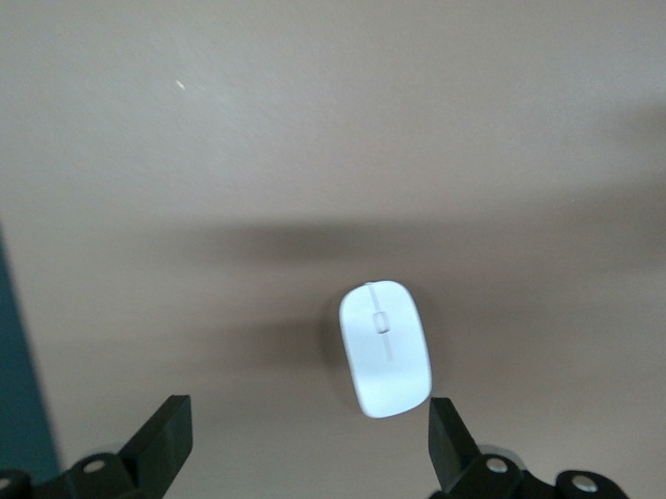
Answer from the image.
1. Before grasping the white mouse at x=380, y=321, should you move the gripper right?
Yes
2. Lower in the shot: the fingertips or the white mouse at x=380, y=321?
The fingertips
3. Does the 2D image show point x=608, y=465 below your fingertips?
Yes
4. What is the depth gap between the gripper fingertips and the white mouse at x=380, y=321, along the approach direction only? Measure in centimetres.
13.2
